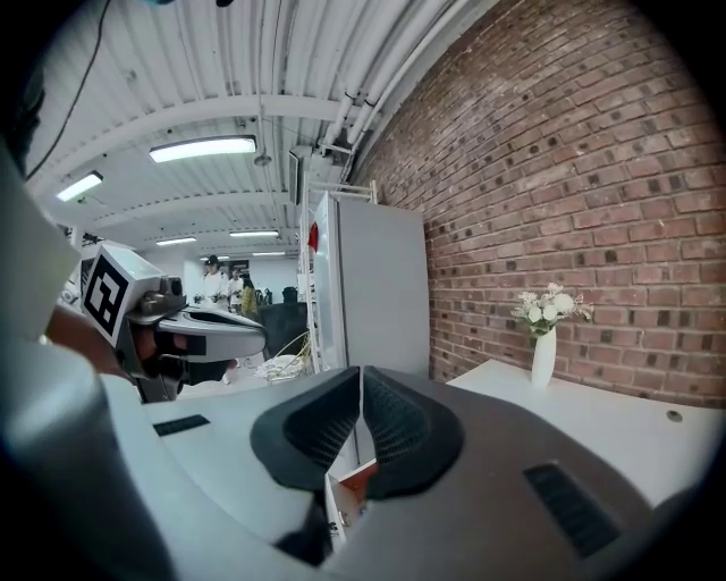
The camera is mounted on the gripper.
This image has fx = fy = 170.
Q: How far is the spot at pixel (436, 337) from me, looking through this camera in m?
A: Approx. 1.0 metres
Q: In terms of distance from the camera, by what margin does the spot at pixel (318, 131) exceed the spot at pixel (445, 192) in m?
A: Approx. 0.8 metres
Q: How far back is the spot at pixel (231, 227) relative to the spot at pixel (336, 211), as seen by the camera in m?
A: Approx. 3.1 metres
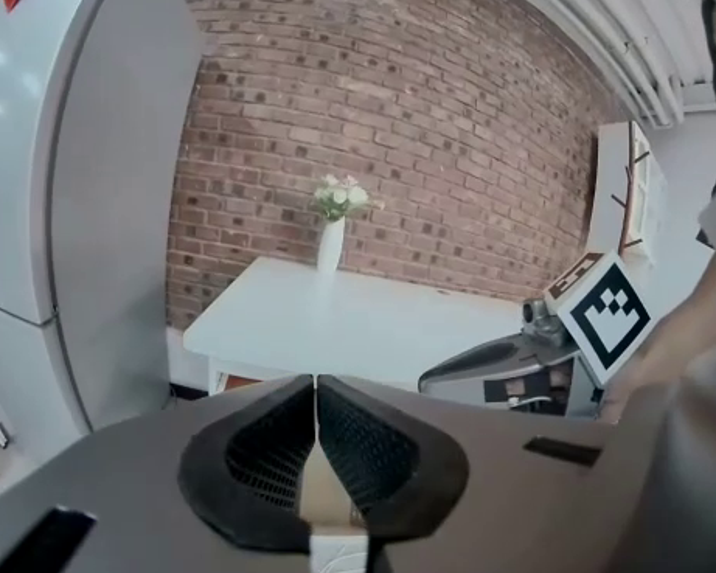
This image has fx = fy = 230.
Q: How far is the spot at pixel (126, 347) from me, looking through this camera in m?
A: Approx. 0.5 metres
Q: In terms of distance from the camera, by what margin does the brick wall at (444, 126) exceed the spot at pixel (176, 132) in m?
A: Approx. 0.3 metres
